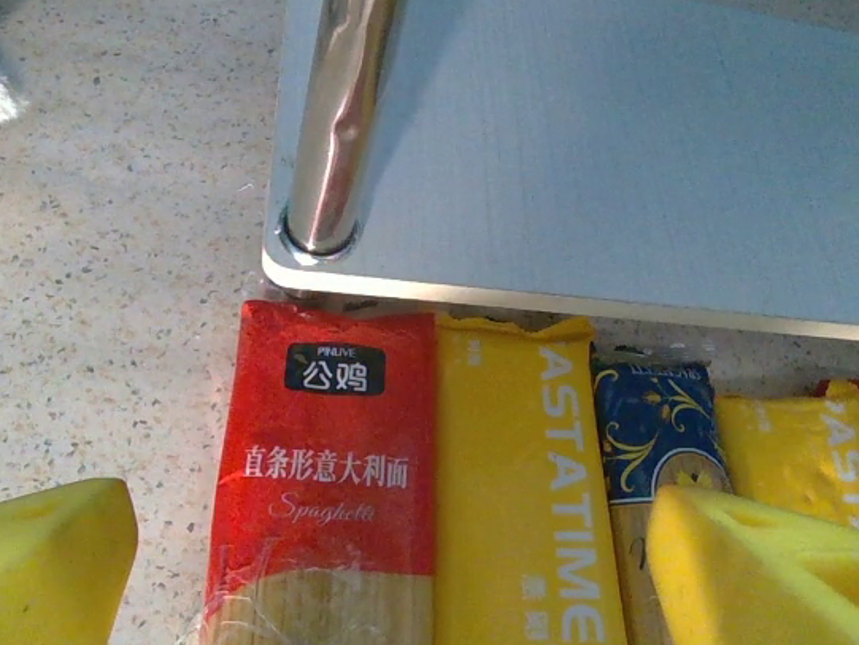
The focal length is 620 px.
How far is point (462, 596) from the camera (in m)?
0.226
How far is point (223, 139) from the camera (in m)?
0.321
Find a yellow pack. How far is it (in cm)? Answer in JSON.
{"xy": [527, 599], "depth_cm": 22.7}
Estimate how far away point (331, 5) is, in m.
0.148
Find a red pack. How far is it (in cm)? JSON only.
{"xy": [323, 529], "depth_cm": 22.2}
